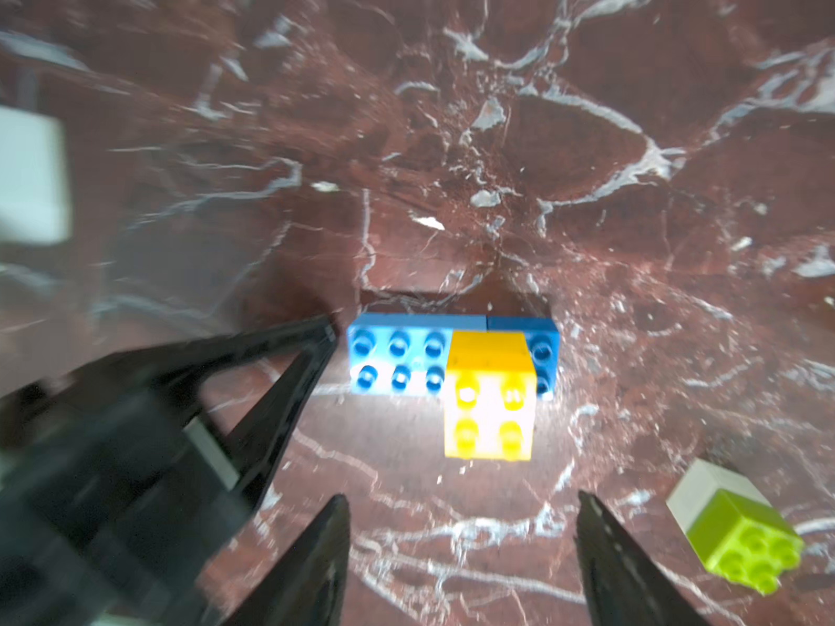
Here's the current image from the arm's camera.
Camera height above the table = 17cm
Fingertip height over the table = 9cm
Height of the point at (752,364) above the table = 0cm
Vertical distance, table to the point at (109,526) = 11cm
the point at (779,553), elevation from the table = 4cm
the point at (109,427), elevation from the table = 10cm
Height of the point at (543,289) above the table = 0cm
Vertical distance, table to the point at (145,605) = 11cm
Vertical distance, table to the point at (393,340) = 2cm
